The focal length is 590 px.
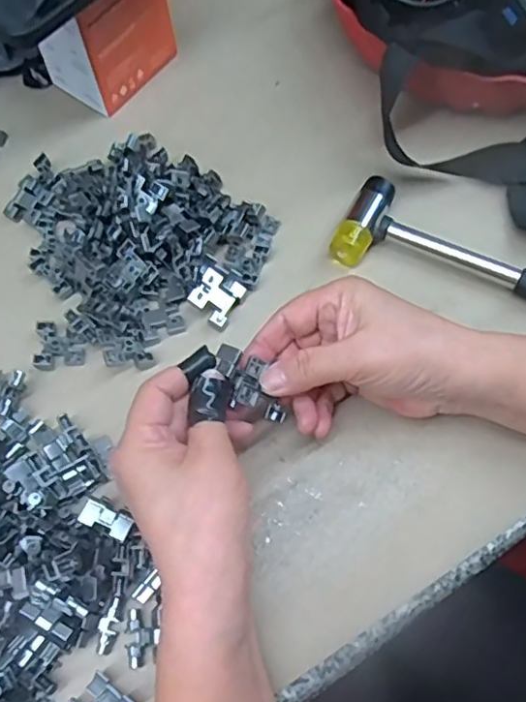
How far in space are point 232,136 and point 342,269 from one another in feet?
0.473

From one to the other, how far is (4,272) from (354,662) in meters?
0.337

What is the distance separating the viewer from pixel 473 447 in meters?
0.347

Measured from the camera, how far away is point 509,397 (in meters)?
0.310

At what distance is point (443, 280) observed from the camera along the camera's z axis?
40.6cm

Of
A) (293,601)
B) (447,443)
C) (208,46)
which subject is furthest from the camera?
(208,46)

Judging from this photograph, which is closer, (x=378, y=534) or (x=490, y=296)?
(x=378, y=534)

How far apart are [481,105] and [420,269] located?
0.137 meters

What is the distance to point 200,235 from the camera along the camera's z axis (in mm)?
409

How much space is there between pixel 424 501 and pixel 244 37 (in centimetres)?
41.1

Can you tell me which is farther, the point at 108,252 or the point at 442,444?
the point at 108,252

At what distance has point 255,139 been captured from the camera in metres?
0.473

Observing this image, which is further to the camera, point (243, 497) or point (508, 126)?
point (508, 126)

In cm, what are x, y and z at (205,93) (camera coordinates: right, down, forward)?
(-4.6, -20.0, 50.2)

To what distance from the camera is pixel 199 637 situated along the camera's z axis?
0.242m

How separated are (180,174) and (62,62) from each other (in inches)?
5.82

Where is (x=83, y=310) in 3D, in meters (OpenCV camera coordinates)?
(-0.117, -0.025, 0.391)

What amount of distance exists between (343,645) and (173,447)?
14.0 centimetres

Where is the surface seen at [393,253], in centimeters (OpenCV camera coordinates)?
(8.8, -6.3, 41.3)

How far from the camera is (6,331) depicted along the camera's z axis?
15.55 inches

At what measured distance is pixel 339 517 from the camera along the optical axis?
0.330 m

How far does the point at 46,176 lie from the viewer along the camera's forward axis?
45.1 cm

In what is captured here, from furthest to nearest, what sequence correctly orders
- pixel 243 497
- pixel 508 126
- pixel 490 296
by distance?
pixel 508 126
pixel 490 296
pixel 243 497
